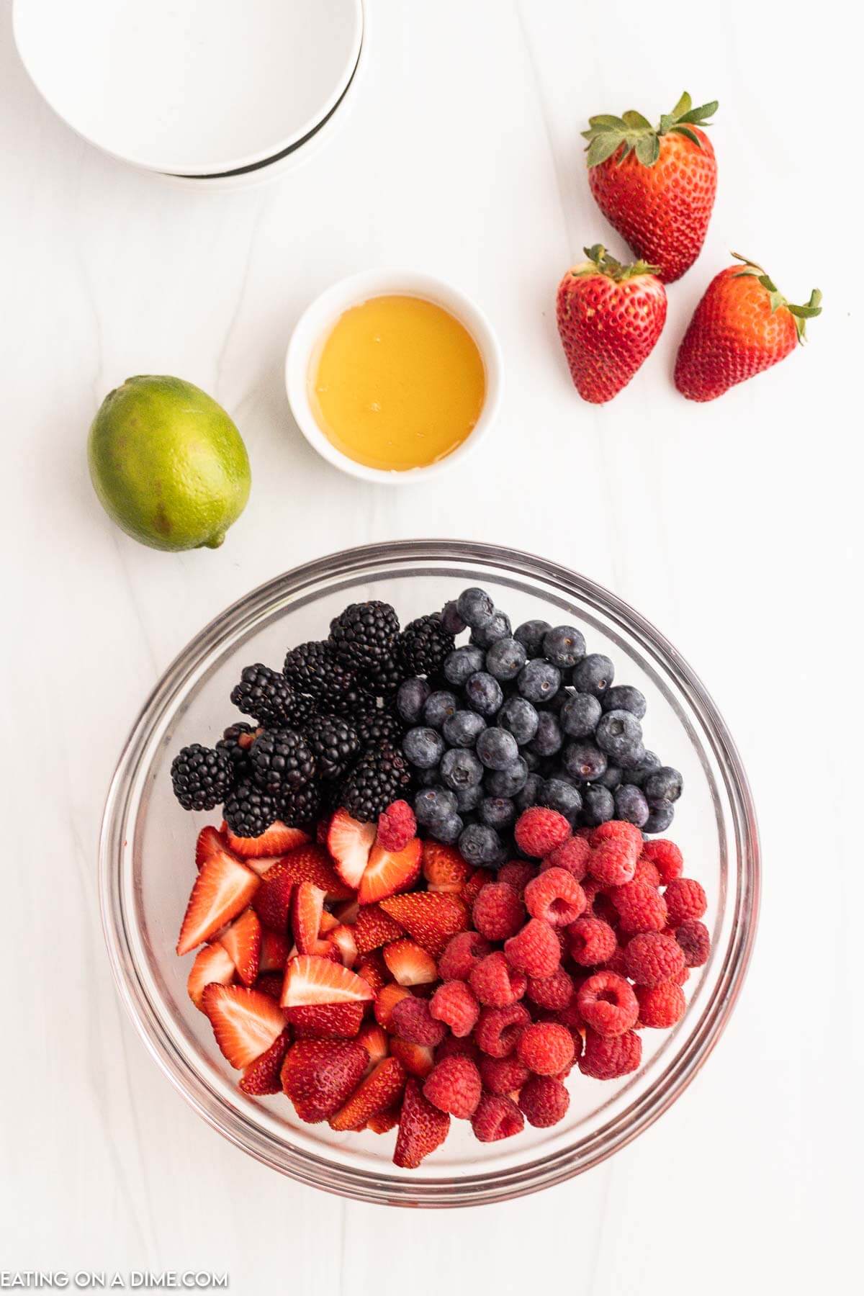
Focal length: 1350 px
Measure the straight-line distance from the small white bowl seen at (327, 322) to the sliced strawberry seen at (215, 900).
8.0 in.
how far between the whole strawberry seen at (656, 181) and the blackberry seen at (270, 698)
8.6 in.
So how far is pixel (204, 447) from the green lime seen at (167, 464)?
0.6 in.
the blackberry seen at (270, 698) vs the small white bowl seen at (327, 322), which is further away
The small white bowl.
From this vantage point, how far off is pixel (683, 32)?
19.2 in.
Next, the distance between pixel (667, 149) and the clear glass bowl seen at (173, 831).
11.1 in.
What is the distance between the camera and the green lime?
16.8 in.
